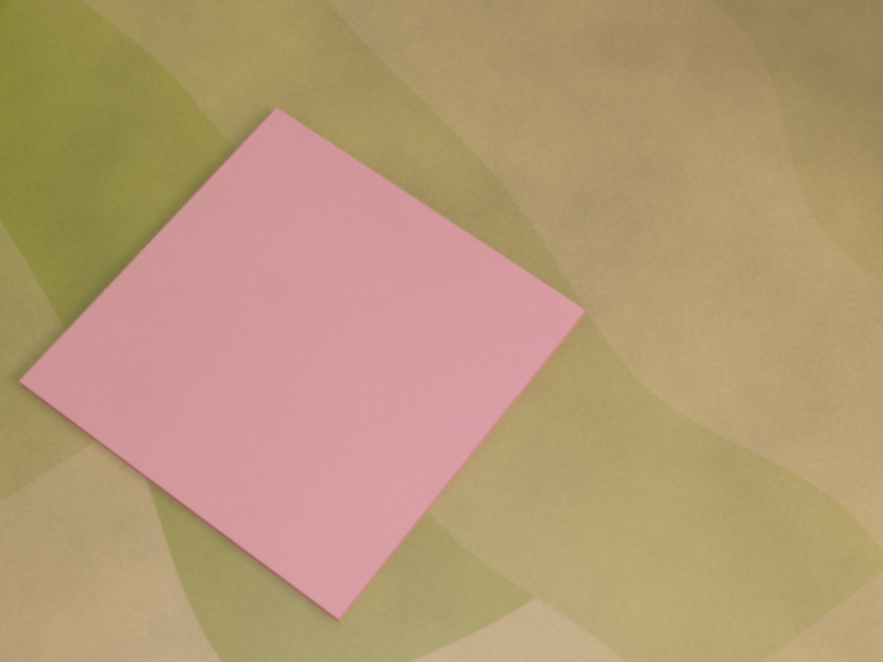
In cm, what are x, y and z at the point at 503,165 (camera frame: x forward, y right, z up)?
(36.9, 1.3, 3.5)

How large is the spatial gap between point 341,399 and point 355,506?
0.075 feet

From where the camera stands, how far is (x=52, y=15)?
38.5 cm

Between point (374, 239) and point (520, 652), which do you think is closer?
point (520, 652)

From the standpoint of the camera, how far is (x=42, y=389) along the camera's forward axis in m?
0.343

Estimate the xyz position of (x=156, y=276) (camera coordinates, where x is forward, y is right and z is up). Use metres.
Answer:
(0.354, -0.059, 0.011)

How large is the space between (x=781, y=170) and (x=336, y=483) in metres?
0.118

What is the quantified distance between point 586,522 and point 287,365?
0.067 meters

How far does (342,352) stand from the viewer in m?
0.347

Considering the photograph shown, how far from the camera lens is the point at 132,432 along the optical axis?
33.9 cm

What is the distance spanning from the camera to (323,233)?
1.177 feet

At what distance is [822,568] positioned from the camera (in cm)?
33.0

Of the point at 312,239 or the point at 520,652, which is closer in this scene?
the point at 520,652

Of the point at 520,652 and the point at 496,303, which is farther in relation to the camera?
the point at 496,303

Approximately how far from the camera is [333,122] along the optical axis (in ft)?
1.225

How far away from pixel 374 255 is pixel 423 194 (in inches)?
0.74

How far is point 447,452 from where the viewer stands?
0.338 metres

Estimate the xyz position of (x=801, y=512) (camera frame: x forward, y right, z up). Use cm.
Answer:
(33.5, 7.0, -3.5)

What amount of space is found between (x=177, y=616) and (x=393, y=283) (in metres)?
0.080

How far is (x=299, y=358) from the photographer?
346mm

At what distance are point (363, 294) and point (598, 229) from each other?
0.052 m
